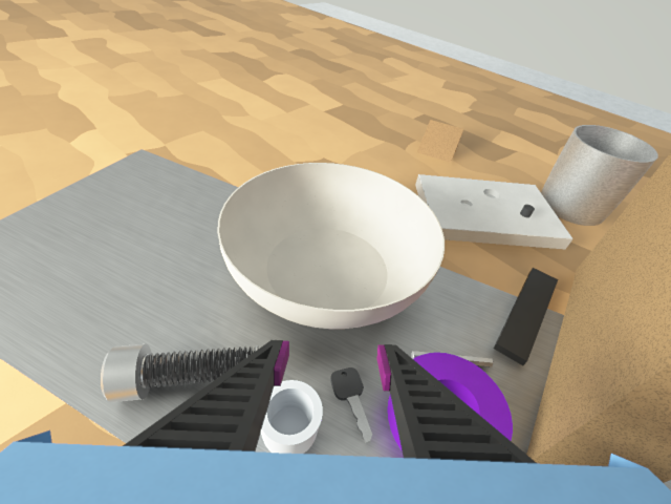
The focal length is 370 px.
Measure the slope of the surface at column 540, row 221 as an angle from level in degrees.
0
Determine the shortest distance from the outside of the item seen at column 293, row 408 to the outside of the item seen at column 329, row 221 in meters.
0.034
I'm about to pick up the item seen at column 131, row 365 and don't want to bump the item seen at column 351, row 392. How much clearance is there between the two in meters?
0.046
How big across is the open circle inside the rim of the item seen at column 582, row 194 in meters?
0.074
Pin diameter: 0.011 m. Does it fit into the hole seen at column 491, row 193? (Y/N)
Y.
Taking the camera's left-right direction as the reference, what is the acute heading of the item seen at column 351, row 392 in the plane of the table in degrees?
72
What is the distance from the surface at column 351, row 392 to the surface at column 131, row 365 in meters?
0.129
